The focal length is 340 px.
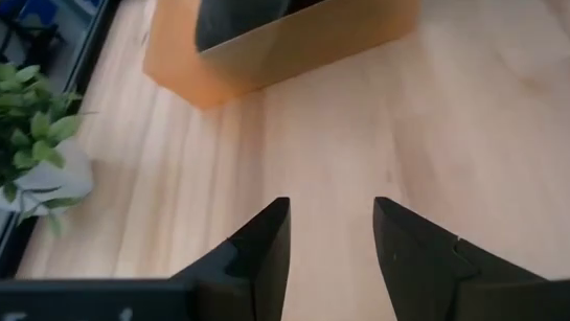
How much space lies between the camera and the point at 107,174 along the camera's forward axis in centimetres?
37.1

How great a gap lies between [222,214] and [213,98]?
0.126 meters

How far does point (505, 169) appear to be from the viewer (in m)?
0.211

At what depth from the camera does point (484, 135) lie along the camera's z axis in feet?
0.743

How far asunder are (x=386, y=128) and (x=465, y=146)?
0.059 meters

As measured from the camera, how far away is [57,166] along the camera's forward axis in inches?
11.31

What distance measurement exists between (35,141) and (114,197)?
3.37 inches

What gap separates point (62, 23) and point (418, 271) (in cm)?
360.3

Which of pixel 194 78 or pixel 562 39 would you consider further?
pixel 194 78

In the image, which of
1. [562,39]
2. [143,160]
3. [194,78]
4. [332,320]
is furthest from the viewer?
[143,160]

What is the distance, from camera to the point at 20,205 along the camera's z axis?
313 mm

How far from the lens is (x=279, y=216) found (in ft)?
0.293

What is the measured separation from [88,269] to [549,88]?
40.3cm

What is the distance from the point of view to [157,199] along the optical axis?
32.4 centimetres

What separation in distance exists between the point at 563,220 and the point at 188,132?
313 mm

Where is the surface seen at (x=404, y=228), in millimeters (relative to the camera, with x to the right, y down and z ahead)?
(28, 16, 79)

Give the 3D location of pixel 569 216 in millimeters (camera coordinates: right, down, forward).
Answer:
(164, 33, 185)

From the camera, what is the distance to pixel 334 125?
28.2 centimetres

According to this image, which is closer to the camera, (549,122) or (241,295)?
(241,295)

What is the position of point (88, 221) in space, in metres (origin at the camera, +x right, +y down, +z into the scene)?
(-0.196, 0.061, 0.347)

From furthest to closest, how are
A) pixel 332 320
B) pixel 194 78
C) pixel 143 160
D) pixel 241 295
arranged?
pixel 143 160 → pixel 194 78 → pixel 332 320 → pixel 241 295

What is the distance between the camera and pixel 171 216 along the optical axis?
0.306m

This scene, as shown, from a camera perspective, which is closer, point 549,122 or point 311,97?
point 549,122
